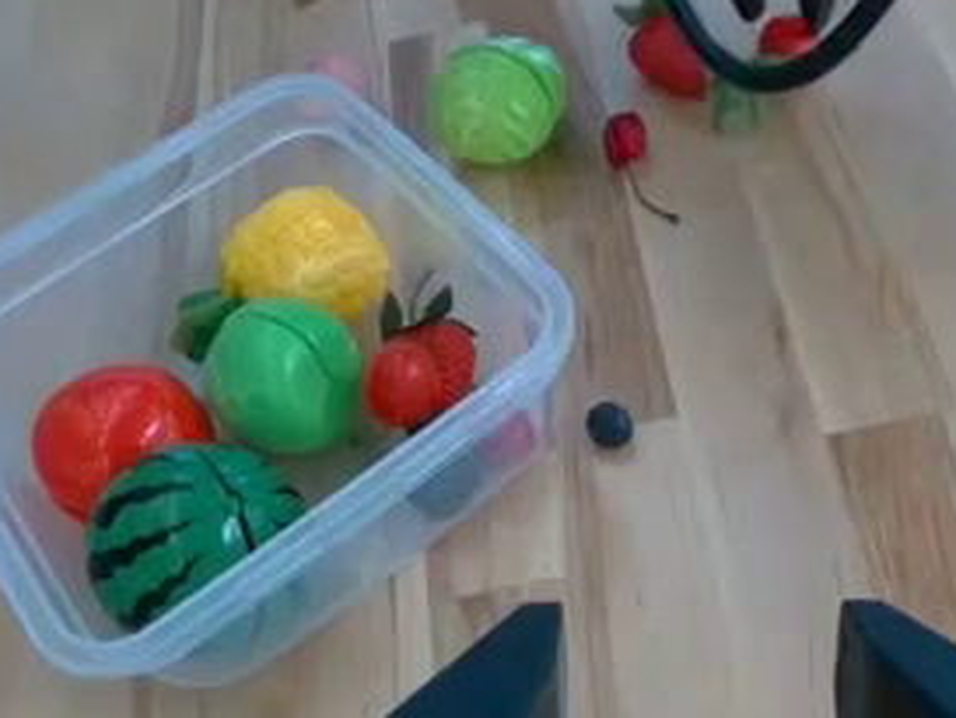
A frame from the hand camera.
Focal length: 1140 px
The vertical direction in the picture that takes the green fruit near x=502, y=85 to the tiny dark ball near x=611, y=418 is down.
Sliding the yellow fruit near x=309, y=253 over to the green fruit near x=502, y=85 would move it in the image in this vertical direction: up.
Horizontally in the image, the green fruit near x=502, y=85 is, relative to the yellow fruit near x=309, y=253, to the right.
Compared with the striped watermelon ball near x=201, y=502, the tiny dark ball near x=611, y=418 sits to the right in the photo.
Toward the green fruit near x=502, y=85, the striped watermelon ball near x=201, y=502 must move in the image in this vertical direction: up.
